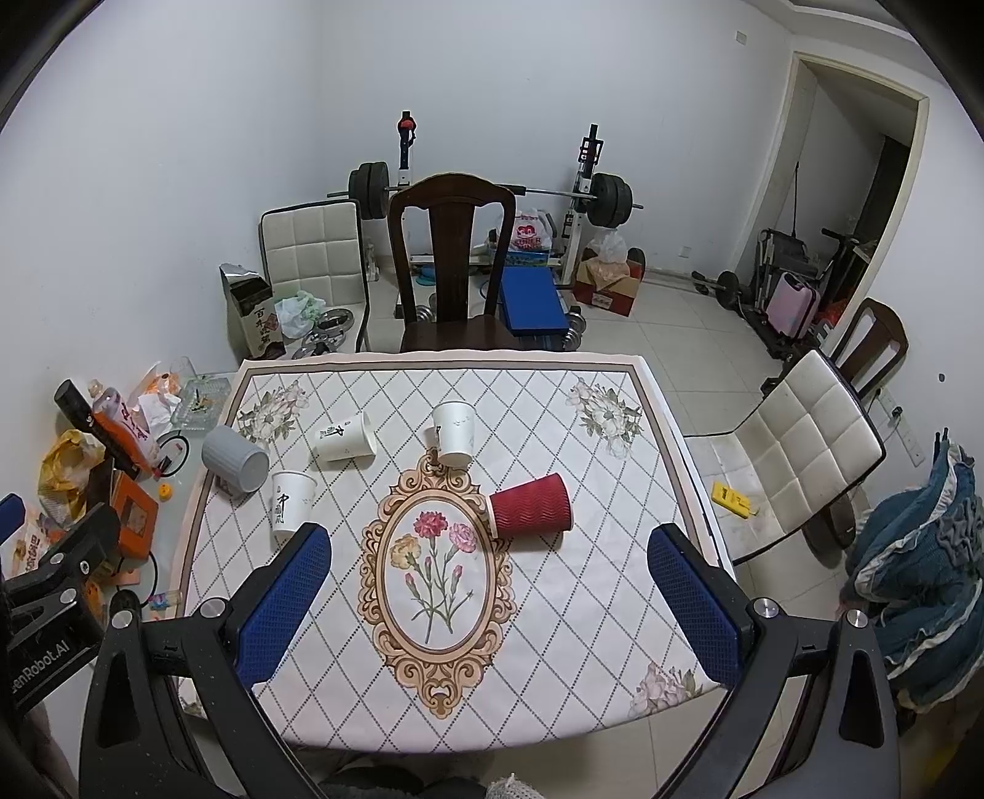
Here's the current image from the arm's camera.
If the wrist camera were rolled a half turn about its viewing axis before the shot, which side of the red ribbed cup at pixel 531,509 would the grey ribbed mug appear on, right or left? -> Right
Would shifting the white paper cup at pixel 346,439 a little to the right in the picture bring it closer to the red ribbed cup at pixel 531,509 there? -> Yes
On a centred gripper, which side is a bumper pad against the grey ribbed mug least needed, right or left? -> Right
